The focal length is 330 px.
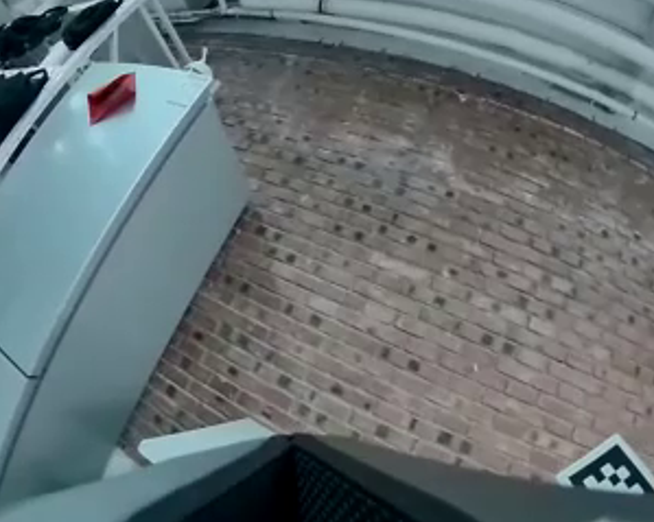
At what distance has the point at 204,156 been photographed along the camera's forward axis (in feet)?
2.87

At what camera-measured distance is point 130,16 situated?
3.132ft

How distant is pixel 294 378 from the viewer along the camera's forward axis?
1.07 meters

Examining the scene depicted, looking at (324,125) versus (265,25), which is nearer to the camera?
(324,125)

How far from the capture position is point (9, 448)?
1.610ft

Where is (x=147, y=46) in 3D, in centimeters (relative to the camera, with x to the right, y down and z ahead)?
(-71.1, -90.1, 110.3)

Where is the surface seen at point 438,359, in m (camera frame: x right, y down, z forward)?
(0.373, 0.322, 1.057)

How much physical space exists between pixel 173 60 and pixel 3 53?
92.2 centimetres

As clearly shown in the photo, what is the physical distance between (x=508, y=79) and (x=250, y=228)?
144.4 centimetres

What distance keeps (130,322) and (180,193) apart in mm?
396

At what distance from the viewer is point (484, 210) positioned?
1230mm

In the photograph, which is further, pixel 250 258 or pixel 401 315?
pixel 250 258

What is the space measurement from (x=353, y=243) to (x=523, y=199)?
2.324ft

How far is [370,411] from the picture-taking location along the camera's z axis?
101.5 centimetres

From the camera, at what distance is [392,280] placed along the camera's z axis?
116.3 centimetres

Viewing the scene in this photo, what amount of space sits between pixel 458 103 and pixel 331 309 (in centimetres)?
111.2

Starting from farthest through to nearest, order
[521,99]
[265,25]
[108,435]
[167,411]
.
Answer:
1. [265,25]
2. [521,99]
3. [167,411]
4. [108,435]

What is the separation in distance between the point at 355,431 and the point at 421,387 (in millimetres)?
255

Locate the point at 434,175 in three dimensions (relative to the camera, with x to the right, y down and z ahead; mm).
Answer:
(432, -341, 1298)

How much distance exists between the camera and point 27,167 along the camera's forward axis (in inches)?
27.92

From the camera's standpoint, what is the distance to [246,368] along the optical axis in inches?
42.94

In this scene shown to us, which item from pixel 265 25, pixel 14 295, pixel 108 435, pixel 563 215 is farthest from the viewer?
pixel 265 25
